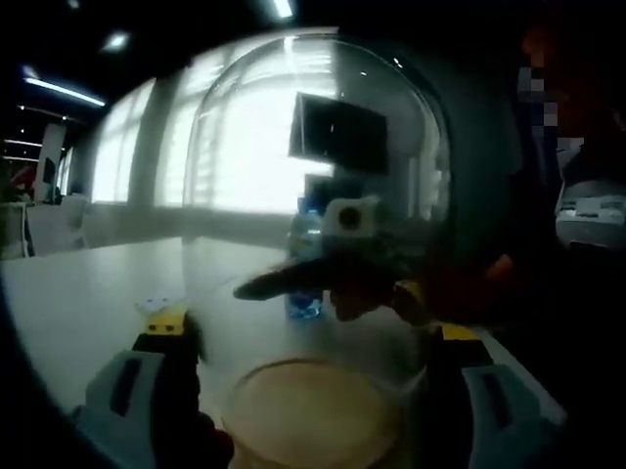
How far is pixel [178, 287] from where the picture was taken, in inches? approximately 15 inches
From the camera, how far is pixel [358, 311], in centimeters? approximately 23 centimeters
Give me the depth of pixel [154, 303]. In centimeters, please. approximately 28 centimeters
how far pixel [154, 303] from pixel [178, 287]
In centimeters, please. approximately 10 centimeters
